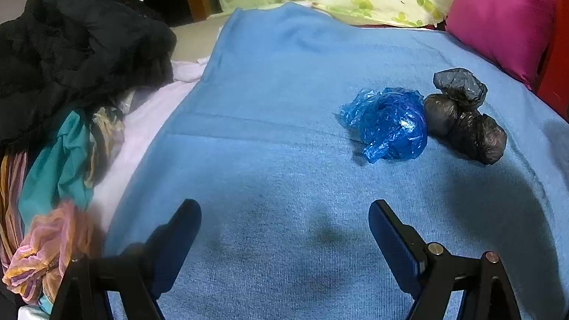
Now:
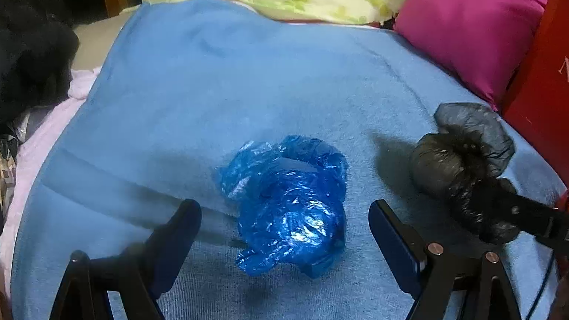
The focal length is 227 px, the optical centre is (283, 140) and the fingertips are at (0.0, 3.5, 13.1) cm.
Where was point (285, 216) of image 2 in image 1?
[395, 111]
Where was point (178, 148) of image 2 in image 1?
[305, 103]
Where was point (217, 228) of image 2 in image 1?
[342, 145]
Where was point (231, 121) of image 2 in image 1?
[339, 88]
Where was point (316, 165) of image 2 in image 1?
[406, 96]
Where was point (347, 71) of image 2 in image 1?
[413, 60]
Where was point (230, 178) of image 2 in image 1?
[352, 112]
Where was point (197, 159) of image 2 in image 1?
[321, 108]
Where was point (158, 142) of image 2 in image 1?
[287, 100]
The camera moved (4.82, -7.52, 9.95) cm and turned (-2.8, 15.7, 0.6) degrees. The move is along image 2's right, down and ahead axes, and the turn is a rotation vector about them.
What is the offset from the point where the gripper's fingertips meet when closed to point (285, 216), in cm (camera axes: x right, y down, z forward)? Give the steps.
Match in image 1: (395, 111)
Lens distortion: small
Without the rotation = (395, 111) rotated by (2.8, -15.7, -0.6) degrees = (325, 102)
Parallax in y = 102 - 216 = -114 px
Pixels from centre = 102 - 140 = -38 px
Depth = (focal length * move down - pixels from centre * move ahead) / parallax = (227 * (-7.52) - (-38) * 9.95) / (-114) = (-1707.04 - (-378.1)) / (-114) = -1328.94 / (-114) = 11.7 cm
Right of the camera ~ 0.1 cm
Down from the camera ~ 4.1 cm
Offset = (right, down, depth) - fingertips = (0.1, 4.1, 11.7) - (0.0, 3.5, 13.1) = (0.1, 0.6, -1.4) cm
Is that point where the fingertips would close? yes
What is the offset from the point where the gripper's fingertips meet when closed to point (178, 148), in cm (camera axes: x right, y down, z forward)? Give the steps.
Match in image 1: (305, 103)
Lens distortion: too large to triangulate
Depth ~ 20.8 cm
Right of the camera ~ -10.4 cm
Down from the camera ~ 0.8 cm
Offset = (right, down, depth) - fingertips = (-10.4, 0.8, 20.8) - (0.0, 3.5, 13.1) = (-10.4, -2.7, 7.7) cm
Is that point where the fingertips would close? no
